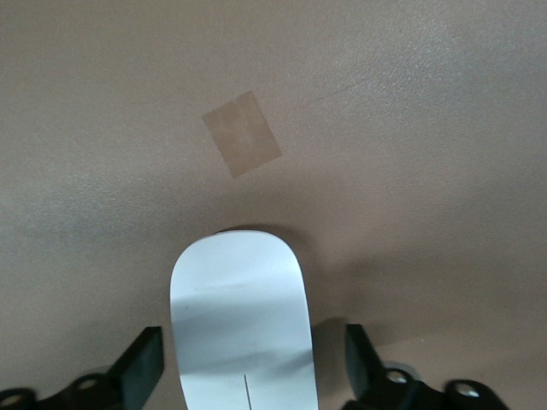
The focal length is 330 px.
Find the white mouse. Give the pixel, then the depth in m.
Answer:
(240,317), 0.139 m

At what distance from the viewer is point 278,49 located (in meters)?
0.135

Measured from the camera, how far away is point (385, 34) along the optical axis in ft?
0.434

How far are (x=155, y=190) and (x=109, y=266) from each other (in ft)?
0.143

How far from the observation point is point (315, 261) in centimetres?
15.0

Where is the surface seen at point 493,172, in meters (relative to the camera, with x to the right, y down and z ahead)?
(0.093, -0.015, 0.140)

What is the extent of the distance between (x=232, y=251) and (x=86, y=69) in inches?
3.88

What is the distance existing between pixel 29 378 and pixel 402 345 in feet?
0.610

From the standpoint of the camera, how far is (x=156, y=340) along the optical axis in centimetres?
14.6

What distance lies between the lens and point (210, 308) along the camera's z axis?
0.455ft

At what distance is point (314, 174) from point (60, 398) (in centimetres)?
12.1

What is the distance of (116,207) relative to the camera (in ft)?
0.489

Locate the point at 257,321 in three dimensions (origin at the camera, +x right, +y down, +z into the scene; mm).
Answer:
(-8, 47, 139)

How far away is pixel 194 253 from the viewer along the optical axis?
140 millimetres

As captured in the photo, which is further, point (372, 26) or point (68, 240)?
point (68, 240)

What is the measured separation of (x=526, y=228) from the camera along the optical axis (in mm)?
144

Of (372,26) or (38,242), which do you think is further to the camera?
(38,242)

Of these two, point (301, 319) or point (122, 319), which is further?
point (122, 319)
